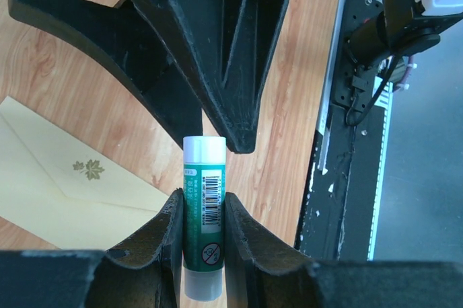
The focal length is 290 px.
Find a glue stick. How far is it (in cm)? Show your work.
Pixel: (204, 148)
Edge pixels: (204, 136), (204, 300)
Size in the image = 300 - 136 = 164 px
True size ≈ 7.3 cm
Distance = focal length * true size / size in the image = 290 * 7.3 / 164 = 12.9 cm
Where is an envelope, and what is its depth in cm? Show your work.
Pixel: (23, 171)
Edge pixels: (27, 230), (81, 143)
Size in the image = sqrt((81 - 27)^2 + (230 - 143)^2) = 102 px
True size ≈ 10.9 cm
Distance = focal length * true size / size in the image = 290 * 10.9 / 102 = 31.0 cm
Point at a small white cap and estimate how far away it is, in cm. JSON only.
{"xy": [204, 282], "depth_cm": 12.7}
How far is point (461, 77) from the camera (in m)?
0.535
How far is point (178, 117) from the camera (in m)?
0.172
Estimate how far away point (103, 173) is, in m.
0.333
